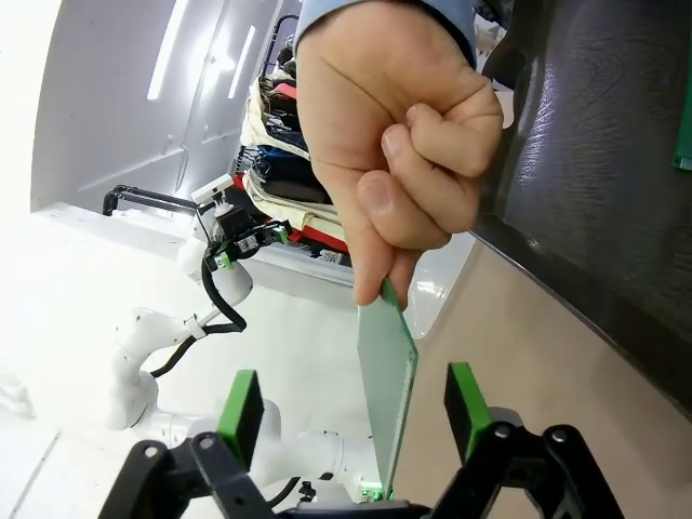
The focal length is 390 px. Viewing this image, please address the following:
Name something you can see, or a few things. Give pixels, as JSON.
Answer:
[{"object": "PCB", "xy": [389, 369]}]

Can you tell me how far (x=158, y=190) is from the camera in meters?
3.576

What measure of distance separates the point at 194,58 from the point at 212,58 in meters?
0.542

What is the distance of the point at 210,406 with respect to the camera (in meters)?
2.153

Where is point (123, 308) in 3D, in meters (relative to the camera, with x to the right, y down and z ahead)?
(-1.211, 0.219, 1.879)

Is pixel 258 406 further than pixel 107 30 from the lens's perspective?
No

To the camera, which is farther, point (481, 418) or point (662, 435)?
point (662, 435)

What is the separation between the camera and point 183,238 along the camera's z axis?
1997mm

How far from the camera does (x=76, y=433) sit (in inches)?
93.94

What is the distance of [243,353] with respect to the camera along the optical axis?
1.986m

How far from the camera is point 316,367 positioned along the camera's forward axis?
6.607ft

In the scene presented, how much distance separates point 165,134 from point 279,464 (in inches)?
137.08

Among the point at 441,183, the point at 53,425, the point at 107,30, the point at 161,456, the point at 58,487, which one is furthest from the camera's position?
the point at 53,425

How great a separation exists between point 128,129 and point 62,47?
117.5 cm

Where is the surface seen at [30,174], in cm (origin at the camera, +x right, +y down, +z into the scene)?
(-169.1, -50.1, 155.6)

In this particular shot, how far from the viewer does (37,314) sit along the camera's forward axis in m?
1.910

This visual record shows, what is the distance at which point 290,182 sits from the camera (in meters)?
1.778

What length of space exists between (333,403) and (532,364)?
6.251ft
